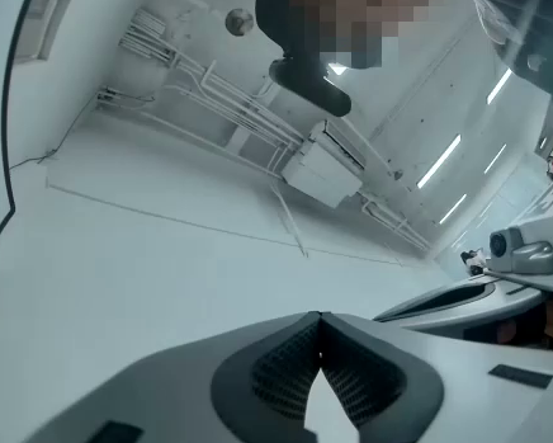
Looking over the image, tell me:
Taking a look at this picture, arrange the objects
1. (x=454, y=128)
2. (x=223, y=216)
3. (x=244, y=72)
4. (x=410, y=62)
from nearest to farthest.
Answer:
1. (x=223, y=216)
2. (x=244, y=72)
3. (x=410, y=62)
4. (x=454, y=128)

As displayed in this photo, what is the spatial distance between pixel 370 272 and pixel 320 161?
4.314 feet

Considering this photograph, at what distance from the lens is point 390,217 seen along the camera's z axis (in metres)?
2.790

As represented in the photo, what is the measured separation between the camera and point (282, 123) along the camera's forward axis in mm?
1726

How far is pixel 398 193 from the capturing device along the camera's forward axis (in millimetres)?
3513

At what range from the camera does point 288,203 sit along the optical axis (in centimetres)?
200.6

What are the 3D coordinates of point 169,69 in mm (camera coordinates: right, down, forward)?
(-834, -1087, 1138)

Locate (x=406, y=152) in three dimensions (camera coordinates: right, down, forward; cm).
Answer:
(229.5, -126.3, 282.4)

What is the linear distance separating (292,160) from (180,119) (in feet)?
3.662

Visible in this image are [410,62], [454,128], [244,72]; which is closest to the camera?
[244,72]

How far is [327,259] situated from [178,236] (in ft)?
3.799

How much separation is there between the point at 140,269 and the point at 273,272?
0.672 m

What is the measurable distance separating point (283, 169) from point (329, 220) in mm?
871

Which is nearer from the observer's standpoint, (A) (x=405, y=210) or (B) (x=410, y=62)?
(B) (x=410, y=62)

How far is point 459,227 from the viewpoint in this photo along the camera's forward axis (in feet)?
13.581

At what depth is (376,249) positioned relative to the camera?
2.622 metres

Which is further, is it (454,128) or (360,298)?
(454,128)

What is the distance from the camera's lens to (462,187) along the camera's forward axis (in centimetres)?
399.4

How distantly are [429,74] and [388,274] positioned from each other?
3113mm

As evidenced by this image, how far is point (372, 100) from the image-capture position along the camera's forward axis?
6.887 feet

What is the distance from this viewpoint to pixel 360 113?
219.1 centimetres

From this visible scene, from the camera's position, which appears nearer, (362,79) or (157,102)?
(157,102)

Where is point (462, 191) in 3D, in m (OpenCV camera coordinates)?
(5.518, -0.940, 4.068)
